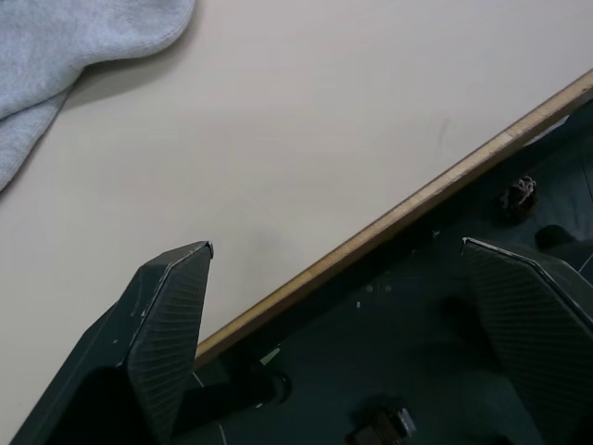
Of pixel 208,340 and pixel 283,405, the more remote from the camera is pixel 283,405.
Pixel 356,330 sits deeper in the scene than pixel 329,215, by sixty-seven centimetres.
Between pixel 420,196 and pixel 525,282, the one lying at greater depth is pixel 420,196.
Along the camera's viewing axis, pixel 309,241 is fourteen centimetres out.
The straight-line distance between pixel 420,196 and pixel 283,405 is eighty centimetres.
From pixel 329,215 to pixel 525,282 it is eight centimetres.
